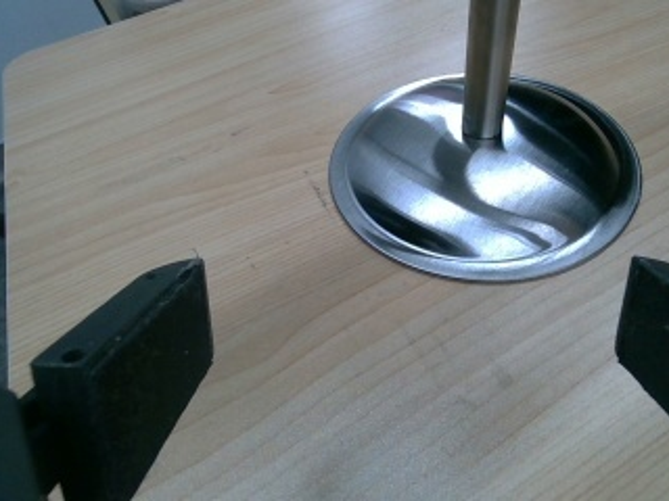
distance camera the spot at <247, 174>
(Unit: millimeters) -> 240
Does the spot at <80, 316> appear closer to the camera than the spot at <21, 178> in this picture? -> yes
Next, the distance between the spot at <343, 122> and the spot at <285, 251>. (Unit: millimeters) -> 92
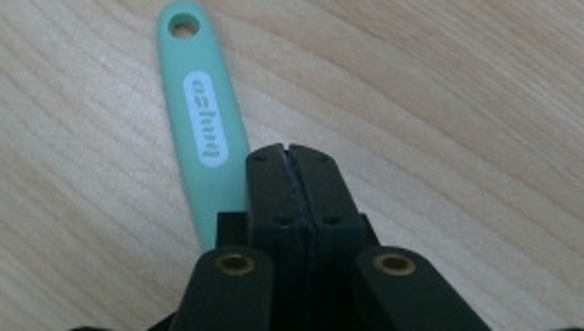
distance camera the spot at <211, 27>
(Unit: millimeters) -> 124
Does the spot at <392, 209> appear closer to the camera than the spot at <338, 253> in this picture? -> no
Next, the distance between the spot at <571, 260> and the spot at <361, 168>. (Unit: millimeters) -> 57
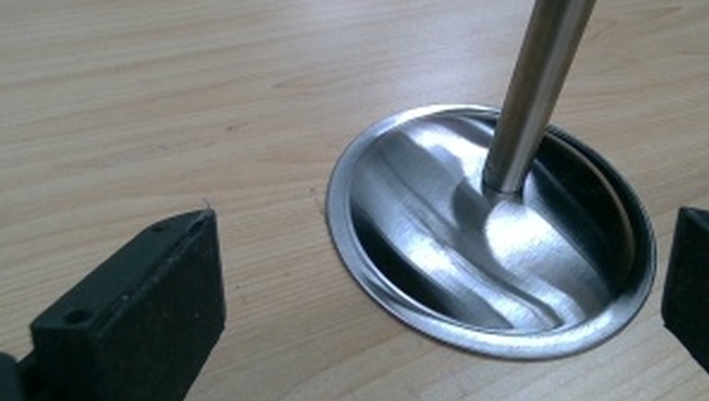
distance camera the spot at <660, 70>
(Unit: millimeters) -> 325
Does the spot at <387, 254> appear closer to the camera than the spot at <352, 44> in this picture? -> yes
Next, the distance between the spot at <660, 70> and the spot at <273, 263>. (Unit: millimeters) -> 281
